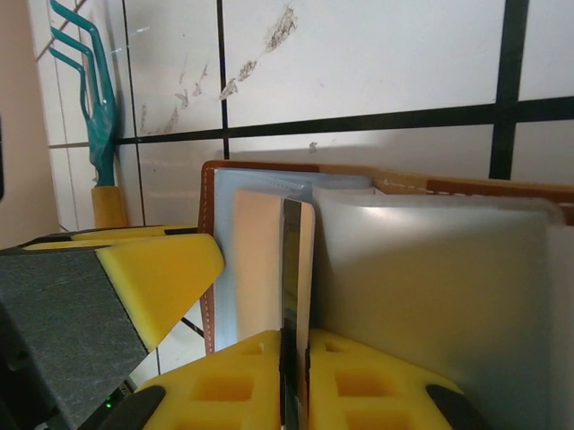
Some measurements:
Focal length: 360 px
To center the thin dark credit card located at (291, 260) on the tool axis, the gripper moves 0.1 cm to the left and 2.6 cm up.
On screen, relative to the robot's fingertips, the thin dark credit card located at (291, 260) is higher.
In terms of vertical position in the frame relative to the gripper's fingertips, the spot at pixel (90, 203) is further up.
